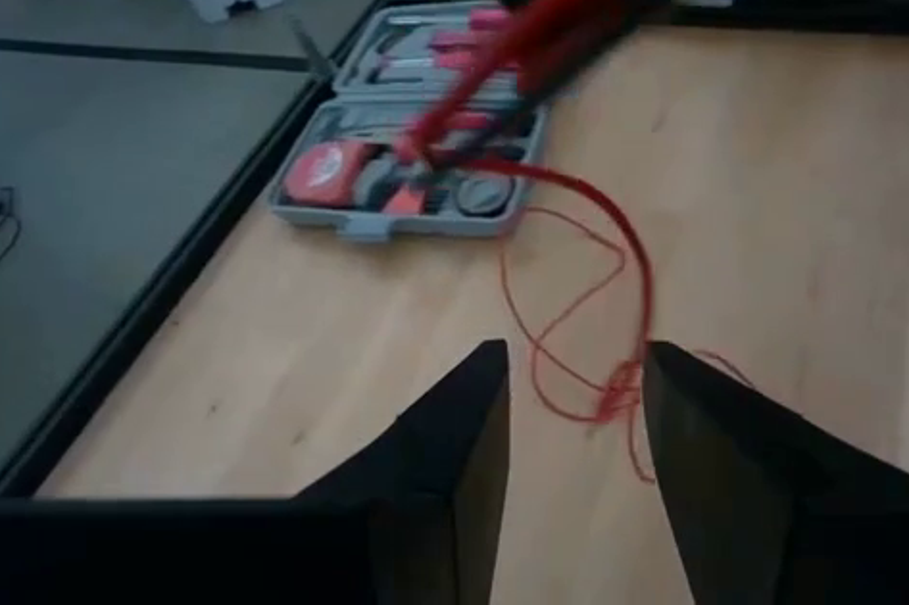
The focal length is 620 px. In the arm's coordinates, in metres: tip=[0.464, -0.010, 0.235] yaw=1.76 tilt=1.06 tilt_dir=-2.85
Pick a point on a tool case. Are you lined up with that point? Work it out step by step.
Tool case: at (339, 189)
Going straight down, the gripper lands: below the picture
Error right in the picture ≈ -0.181 m
Error up in the picture ≈ 0.282 m
Picture right, in the arm's axes = (cos(yaw), sin(yaw)) = (cos(1.76), sin(1.76)) = (-0.188, 0.982)
Picture up, in the arm's axes = (-sin(yaw), cos(yaw)) = (-0.982, -0.188)
Move = error right × picture right + error up × picture up = -0.181 × (-0.188, 0.982) + 0.282 × (-0.982, -0.188) = (-0.243, -0.231) m
Goal = tip + move = (0.464, -0.010) + (-0.243, -0.231) = (0.221, -0.241) m
Distance to move = √((-0.243)² + (-0.231)²) = 0.335 m
Lined up (within 0.02 m)? 0.335 ≥ 0.02, so no
